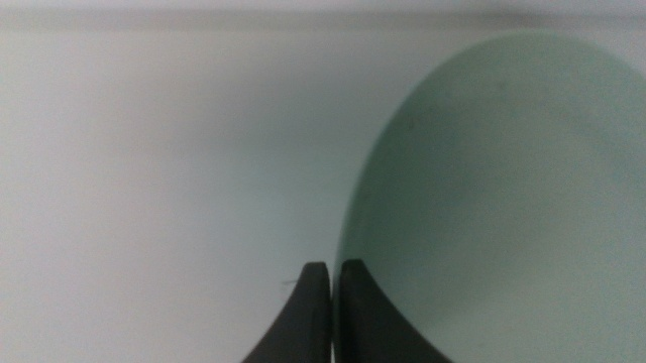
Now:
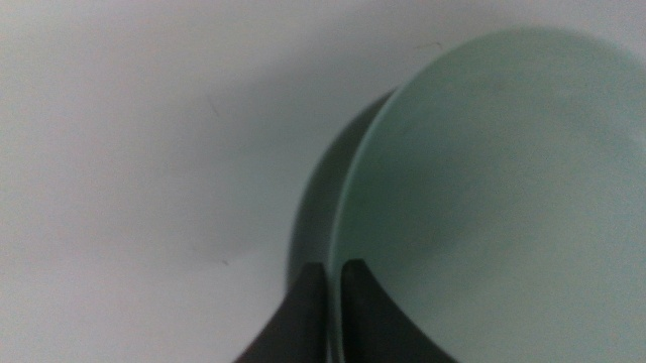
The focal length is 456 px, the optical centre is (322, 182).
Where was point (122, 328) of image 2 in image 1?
out of view
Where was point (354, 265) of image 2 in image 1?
on the gripper
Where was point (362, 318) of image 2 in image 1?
on the gripper
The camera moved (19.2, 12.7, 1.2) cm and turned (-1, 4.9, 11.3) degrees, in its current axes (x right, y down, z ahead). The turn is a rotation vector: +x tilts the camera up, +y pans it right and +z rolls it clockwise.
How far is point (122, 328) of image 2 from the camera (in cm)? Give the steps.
Match in image 1: out of view, so can't triangulate
Estimated depth ≈ 17.9 cm
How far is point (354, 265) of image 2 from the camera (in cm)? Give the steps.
Match in image 1: it moves with the camera, so can't triangulate
Estimated depth ≈ 11.5 cm
